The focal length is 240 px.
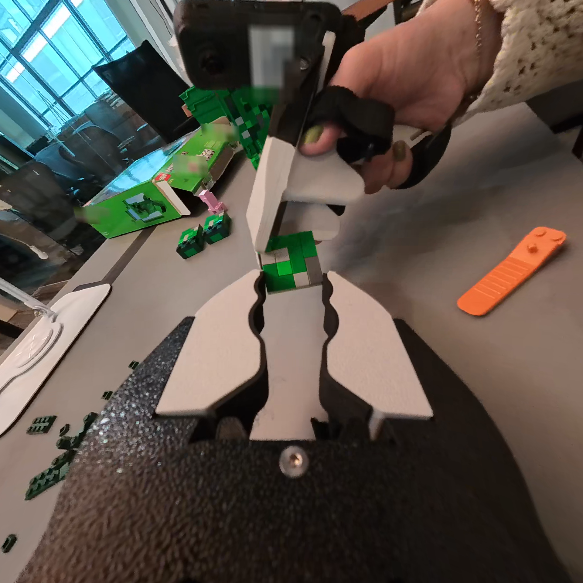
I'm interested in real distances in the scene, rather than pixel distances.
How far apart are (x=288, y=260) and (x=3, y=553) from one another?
30.5cm

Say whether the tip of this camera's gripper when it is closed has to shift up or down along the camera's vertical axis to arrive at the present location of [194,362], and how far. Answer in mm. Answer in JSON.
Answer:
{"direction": "down", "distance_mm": 31}

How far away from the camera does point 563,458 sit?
0.333ft

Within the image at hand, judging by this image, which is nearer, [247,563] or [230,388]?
[247,563]

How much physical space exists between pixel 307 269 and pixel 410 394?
86 mm

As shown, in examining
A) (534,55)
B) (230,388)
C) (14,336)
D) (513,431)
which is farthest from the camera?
(14,336)

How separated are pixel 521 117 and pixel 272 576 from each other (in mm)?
369

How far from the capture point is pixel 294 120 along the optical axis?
0.122 metres

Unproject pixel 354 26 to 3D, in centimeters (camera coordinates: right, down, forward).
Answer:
(4.2, -17.6, 16.2)

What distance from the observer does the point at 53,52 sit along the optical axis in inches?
144.83

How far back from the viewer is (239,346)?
81 mm

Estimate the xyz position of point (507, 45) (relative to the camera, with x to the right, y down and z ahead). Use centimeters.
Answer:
(11.9, -13.6, 13.5)

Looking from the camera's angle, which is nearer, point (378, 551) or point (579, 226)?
point (378, 551)

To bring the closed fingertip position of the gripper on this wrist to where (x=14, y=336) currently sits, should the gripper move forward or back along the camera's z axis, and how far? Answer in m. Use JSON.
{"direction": "forward", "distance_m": 0.982}

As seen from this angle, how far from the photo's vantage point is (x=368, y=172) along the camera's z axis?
0.542 ft

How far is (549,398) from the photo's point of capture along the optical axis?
11.4cm

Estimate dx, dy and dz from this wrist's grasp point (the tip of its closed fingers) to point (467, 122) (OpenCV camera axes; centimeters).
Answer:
(19.2, -17.6, 12.4)

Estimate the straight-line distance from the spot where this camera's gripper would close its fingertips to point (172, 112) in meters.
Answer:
1.543

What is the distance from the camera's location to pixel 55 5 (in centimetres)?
327.9

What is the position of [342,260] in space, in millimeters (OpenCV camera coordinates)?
(47, -29, 222)

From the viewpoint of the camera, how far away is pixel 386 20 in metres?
2.191

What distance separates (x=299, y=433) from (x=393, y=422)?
4.16 inches

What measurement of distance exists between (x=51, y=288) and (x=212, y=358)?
3823 mm

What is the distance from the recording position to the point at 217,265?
308 mm

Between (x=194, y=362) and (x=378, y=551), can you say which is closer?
(x=378, y=551)

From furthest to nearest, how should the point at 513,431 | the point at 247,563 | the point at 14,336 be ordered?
the point at 14,336
the point at 513,431
the point at 247,563
